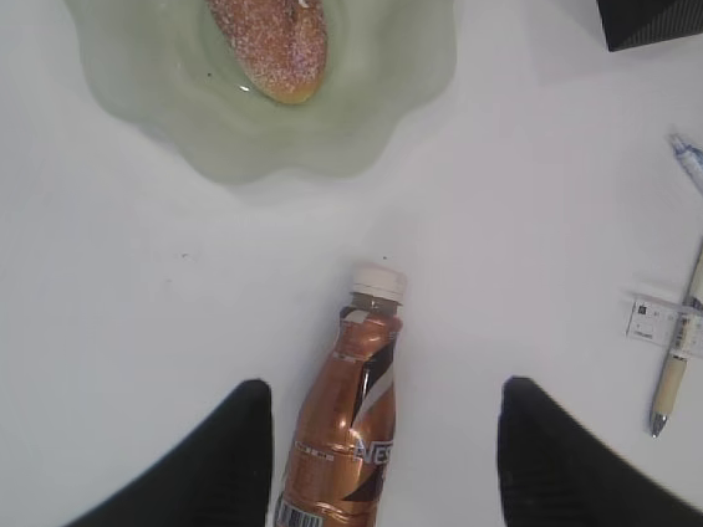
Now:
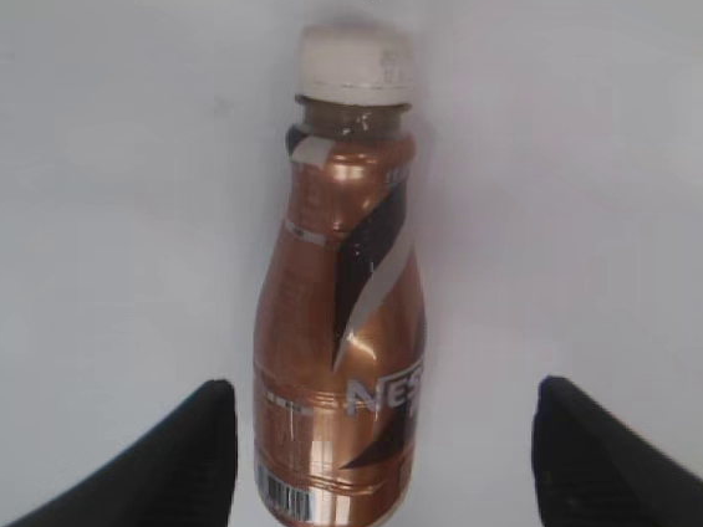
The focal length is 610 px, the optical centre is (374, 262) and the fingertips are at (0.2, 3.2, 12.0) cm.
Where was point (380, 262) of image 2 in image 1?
[379, 378]
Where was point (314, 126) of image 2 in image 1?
[358, 305]
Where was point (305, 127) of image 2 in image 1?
[353, 305]
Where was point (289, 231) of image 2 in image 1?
[335, 357]
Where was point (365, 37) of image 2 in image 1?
[388, 270]
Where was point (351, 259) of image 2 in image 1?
[367, 372]
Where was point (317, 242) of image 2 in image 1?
[351, 361]
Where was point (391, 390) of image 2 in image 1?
[376, 452]
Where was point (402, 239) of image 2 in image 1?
[390, 371]
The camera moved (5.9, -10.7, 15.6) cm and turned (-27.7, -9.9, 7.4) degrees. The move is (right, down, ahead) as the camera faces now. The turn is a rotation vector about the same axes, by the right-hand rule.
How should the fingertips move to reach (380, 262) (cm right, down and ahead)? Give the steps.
Match in image 1: (379, 378)
Lens distortion: small
Without the rotation = (379, 378) rotated by (27.7, 9.9, -7.4) degrees = (485, 67)
Disparity in y = 67 - 262 = -195 px
Pixels from centre = 67 - 262 = -195 px
Depth = (focal length × move down - pixels from centre × move ahead) / disparity = (610 × (-10.7) - (-195) × 15.6) / (-195) = (-6527 - (-3042)) / (-195) = -3485 / (-195) = 17.9 cm
Right of the camera = (x - centre x) × depth / focal length = (380 - 374) × 17.9 / 610 = 0.2 cm
Down from the camera = (y - centre y) × depth / focal length = (262 - 262) × 17.9 / 610 = 0.0 cm
From the fingertips = (right, down, depth) - fingertips = (0.2, 0.0, 17.9) - (0.2, 3.2, 12.0) = (0.0, -3.2, 5.9) cm
Between the fingers? no
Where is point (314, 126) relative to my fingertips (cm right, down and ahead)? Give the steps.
Match in image 1: (358, 305)
Lens distortion: small
Without the rotation = (358, 305) rotated by (27.7, 9.9, -7.4) degrees = (455, -12)
Disparity in x = 455 - 314 = 141 px
Pixels from centre = 455 - 374 = 81 px
Depth = (focal length × move right - pixels from centre × move ahead) / disparity = (610 × 5.9 - 81 × 15.6) / 141 = (3599 - 1263.6) / 141 = 2335.4 / 141 = 16.6 cm
Right of the camera = (x - centre x) × depth / focal length = (314 - 374) × 16.6 / 610 = -1.6 cm
Down from the camera = (y - centre y) × depth / focal length = (126 - 262) × 16.6 / 610 = -3.7 cm
From the fingertips = (right, down, depth) - fingertips = (-1.6, -3.7, 16.6) - (0.2, 3.2, 12.0) = (-1.8, -6.9, 4.6) cm
Between the fingers? no
